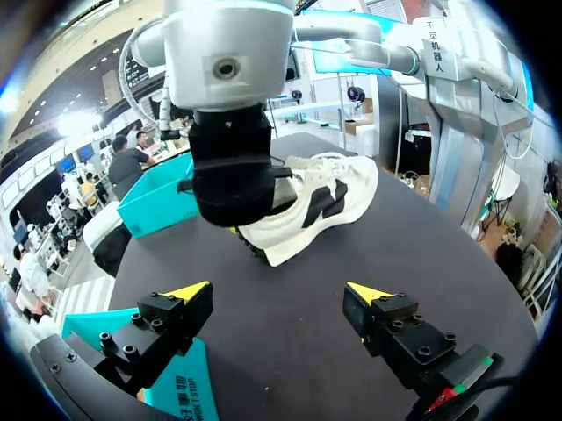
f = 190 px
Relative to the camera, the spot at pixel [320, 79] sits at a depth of 146.3 inches.
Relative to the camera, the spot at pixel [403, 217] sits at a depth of 15.5 inches.
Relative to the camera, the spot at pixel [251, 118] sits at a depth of 5.2 inches.
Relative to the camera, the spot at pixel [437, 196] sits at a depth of 23.9 inches.
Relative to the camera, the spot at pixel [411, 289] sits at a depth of 9.9 inches.
